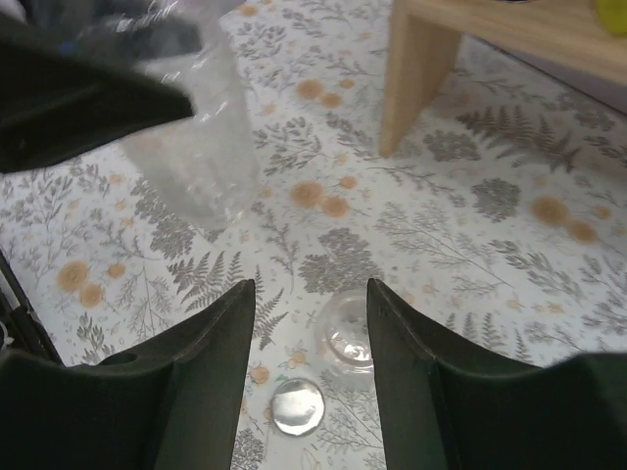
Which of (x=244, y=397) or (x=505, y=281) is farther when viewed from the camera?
(x=505, y=281)

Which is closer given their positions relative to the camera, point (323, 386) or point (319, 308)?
point (323, 386)

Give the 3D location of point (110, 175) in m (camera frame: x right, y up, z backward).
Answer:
(-0.282, 0.088, -0.529)

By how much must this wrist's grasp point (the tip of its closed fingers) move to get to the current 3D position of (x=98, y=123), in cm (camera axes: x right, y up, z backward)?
(-9.1, 6.9, -1.5)

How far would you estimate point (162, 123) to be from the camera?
0.569 feet

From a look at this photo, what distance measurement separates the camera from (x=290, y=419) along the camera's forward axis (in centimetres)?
37.2

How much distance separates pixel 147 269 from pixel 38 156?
31.6 cm

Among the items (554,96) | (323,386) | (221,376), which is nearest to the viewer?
(221,376)

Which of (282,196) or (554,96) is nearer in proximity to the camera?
(282,196)

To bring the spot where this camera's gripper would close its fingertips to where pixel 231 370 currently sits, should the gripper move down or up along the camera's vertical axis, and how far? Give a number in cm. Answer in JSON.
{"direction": "down", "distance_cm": 1.8}

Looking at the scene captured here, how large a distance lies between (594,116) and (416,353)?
0.577 m

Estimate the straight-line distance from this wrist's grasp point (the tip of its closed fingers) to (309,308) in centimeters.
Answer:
27.9

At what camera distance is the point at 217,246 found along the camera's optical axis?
46.5cm

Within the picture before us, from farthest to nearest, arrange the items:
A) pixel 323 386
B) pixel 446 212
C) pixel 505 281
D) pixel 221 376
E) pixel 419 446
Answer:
1. pixel 446 212
2. pixel 505 281
3. pixel 323 386
4. pixel 221 376
5. pixel 419 446

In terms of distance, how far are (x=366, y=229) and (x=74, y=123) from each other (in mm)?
341

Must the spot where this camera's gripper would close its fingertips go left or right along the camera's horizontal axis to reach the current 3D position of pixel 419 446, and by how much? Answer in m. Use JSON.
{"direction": "right", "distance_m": 0.022}

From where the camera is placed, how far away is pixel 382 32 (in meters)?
0.605

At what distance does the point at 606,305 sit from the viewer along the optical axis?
0.394 metres

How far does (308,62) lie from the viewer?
1.941 feet

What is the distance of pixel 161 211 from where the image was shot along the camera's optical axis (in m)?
0.496

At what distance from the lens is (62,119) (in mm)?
157

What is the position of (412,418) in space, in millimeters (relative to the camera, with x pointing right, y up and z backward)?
(20, -37, -78)

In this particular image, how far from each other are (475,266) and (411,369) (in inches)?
14.98

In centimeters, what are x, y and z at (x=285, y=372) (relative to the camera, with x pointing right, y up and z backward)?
(-2.9, -13.7, -39.5)

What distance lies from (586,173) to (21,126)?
548 mm

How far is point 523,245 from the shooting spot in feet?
1.415

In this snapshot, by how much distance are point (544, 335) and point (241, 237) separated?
34.7cm
